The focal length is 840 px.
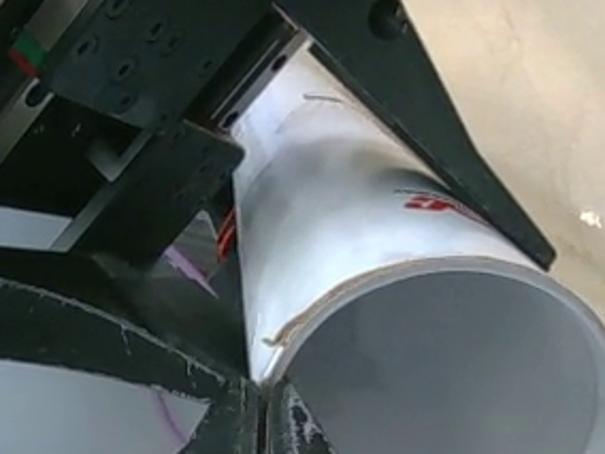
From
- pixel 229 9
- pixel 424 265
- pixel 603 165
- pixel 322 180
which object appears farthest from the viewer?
pixel 603 165

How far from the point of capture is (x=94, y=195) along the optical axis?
8.15 inches

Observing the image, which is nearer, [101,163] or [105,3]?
[105,3]

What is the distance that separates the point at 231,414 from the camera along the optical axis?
117 mm

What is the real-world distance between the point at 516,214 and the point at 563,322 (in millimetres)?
46

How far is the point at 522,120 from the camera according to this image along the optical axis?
1.420 ft

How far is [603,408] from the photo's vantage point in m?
0.155

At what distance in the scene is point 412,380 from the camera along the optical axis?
6.86 inches

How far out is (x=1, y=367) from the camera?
29.38 inches

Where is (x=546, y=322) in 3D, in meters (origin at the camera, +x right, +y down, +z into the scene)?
(0.046, 0.018, 0.158)

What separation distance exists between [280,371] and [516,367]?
0.053 meters

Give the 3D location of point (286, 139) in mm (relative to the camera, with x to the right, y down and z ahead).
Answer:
(-5, -23, 231)

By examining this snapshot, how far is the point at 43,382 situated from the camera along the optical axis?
68.9 cm

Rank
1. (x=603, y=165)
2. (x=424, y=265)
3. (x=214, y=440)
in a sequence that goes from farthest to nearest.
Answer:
(x=603, y=165), (x=424, y=265), (x=214, y=440)

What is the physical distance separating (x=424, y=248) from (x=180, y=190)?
86mm

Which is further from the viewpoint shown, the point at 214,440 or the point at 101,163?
the point at 101,163

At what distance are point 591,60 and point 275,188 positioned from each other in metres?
0.264

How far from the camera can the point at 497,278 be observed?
159 mm

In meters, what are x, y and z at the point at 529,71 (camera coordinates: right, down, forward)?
(0.115, -0.078, 0.437)

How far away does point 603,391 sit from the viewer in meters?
0.154

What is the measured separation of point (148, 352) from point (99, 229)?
3.5 cm

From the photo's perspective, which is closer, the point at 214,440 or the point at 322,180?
the point at 214,440

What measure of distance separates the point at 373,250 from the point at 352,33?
44mm
